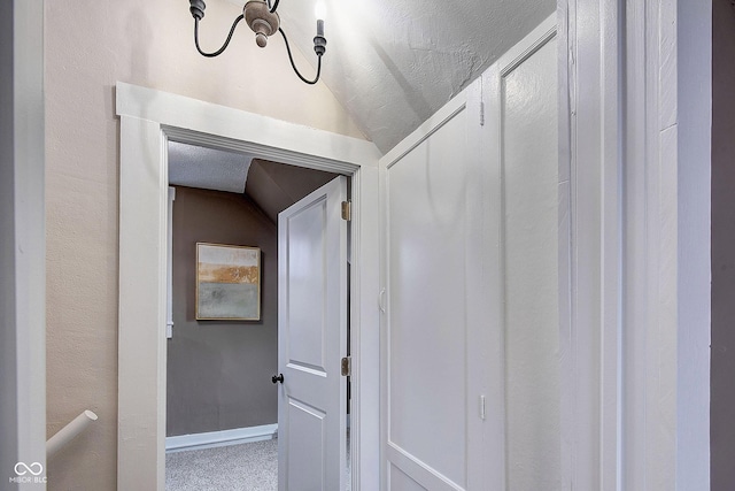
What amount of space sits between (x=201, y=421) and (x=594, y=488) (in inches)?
152

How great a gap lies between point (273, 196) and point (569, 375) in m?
3.14

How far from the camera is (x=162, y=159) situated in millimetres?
1479

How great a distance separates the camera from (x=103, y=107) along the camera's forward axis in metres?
1.40

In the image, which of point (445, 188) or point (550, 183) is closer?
point (550, 183)

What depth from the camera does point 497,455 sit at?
1.15 metres

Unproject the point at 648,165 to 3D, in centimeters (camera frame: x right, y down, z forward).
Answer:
(31, -9, 48)

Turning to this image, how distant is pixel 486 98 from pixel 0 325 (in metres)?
1.21

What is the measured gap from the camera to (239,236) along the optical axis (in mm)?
4043

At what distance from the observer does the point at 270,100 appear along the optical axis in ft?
5.58

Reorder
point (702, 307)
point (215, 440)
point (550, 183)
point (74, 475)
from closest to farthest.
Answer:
point (702, 307) < point (550, 183) < point (74, 475) < point (215, 440)

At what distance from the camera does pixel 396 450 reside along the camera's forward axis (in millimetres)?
1688

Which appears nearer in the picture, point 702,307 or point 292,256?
point 702,307

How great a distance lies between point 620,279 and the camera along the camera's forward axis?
0.49 meters

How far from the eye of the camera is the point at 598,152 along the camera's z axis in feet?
1.71

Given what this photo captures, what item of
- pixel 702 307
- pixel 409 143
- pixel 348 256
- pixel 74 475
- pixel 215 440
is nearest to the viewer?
pixel 702 307

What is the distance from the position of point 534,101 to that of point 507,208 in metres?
0.27

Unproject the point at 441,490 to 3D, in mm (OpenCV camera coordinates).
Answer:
(239, 788, 1402)

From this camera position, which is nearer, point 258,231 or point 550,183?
point 550,183

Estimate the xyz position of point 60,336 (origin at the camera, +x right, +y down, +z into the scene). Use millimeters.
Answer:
(-918, 271, 1301)

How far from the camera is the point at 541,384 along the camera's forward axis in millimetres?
1013

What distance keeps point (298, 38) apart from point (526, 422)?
1.59 meters

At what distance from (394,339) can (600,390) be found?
126 centimetres
